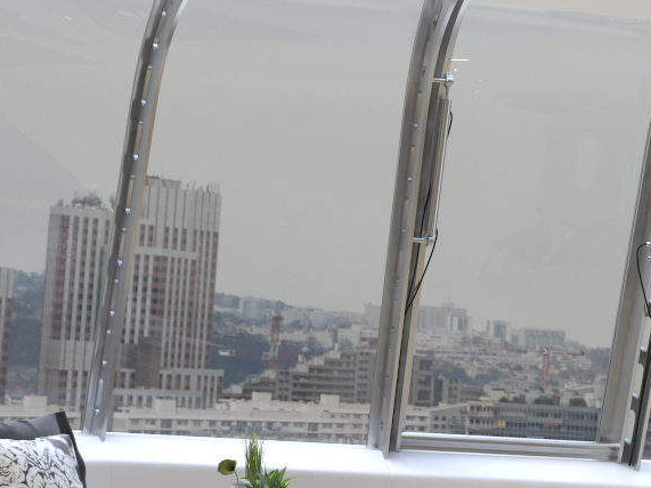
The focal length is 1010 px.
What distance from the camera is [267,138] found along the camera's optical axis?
18.8 ft

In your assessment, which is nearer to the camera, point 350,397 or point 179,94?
point 179,94

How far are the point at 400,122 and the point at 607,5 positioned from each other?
155 centimetres

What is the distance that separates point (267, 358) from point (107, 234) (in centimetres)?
117

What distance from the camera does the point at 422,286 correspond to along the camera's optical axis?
5983mm

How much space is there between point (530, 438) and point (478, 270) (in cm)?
109

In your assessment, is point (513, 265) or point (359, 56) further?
point (513, 265)

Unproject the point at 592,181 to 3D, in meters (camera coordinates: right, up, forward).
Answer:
(1.57, 0.36, 5.96)

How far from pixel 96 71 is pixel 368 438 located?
8.66 ft

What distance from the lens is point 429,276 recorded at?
19.6ft

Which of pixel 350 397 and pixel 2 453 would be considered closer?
pixel 2 453

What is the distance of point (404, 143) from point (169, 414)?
2.11m

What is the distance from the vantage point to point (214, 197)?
5.78 metres

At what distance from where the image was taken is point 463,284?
19.7 feet

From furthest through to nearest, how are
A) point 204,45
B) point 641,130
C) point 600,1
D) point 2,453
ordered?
point 641,130 → point 204,45 → point 600,1 → point 2,453

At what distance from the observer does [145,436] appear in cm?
593

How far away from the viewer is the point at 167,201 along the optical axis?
227 inches

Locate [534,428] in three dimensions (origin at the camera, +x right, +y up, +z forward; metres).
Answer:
(1.30, -1.15, 6.22)

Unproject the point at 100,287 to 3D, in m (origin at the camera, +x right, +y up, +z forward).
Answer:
(-1.28, -0.25, 5.77)

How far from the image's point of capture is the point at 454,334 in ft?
19.9

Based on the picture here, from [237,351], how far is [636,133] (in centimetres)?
266

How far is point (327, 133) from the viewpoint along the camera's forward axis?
5768mm

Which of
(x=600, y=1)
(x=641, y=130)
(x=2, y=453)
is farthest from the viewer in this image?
(x=641, y=130)
